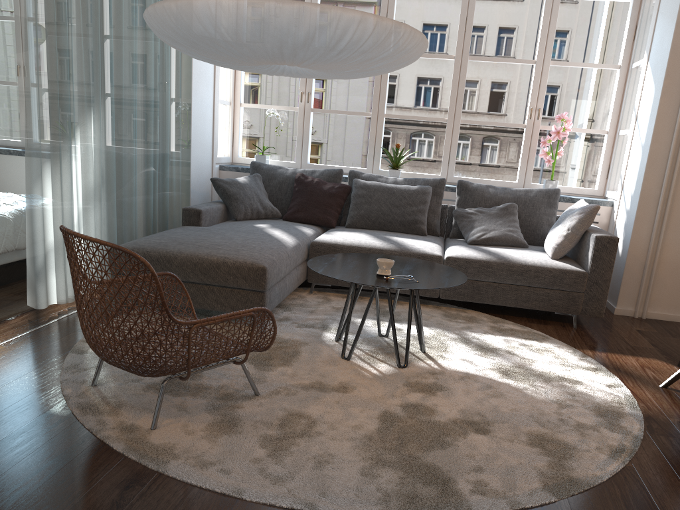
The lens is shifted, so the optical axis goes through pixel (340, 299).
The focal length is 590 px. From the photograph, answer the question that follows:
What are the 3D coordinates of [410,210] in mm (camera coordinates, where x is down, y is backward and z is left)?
(-710, -4683, -564)

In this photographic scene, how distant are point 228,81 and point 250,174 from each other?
1770 cm

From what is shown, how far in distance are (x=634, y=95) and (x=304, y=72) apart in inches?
949

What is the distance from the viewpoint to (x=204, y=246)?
3510mm

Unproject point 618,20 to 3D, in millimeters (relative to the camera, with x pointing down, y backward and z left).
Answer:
(-22625, -47637, -22598)

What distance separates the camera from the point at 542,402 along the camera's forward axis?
8.93ft

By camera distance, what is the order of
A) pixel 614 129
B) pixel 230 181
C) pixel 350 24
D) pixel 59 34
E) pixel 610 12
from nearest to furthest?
pixel 350 24
pixel 59 34
pixel 230 181
pixel 614 129
pixel 610 12

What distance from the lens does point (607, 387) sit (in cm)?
297

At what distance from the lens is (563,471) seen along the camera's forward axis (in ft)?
7.01

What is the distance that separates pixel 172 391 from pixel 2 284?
110 cm

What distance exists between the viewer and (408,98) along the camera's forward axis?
191ft

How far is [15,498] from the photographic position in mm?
1749

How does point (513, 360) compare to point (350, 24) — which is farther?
point (513, 360)

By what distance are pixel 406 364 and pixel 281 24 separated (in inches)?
66.8

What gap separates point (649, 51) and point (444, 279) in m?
2.93

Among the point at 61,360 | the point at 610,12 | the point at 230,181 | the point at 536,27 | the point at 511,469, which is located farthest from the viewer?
the point at 536,27

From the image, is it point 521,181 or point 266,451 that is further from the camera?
point 521,181

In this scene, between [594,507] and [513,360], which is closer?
[594,507]

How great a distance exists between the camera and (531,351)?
343 cm

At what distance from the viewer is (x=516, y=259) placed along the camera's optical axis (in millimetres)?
4036

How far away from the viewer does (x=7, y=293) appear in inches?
115

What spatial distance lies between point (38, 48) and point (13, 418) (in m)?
1.86

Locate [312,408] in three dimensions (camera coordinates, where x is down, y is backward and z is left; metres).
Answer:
(0.46, -2.47, 0.12)
